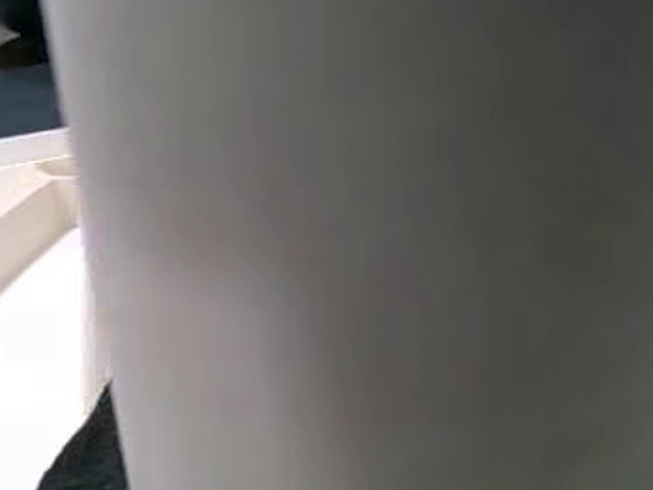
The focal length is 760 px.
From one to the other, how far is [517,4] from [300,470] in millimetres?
38

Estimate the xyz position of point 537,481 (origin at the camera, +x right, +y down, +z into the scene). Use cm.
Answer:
(1.6, 1.8, 5.8)

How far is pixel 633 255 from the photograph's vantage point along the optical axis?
5.1 cm

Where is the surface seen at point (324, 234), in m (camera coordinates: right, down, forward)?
(0.000, -0.001, 0.052)

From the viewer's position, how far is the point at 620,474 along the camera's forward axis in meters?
0.058

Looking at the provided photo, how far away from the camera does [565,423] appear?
0.056 m

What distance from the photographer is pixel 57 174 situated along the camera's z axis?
41.5 cm

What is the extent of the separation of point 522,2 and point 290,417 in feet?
0.109

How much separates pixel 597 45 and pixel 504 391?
0.079 ft

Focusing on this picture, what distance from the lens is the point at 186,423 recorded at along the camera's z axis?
2.47 inches

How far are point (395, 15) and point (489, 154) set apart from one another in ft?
0.034

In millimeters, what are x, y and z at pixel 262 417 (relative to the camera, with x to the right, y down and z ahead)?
(-5, 14, 58)

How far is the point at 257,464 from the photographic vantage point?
0.199 feet

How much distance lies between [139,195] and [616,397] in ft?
0.125

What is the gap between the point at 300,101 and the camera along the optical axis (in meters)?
0.050

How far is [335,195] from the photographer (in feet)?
0.166

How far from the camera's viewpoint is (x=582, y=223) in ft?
0.165

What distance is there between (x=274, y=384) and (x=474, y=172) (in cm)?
2.2
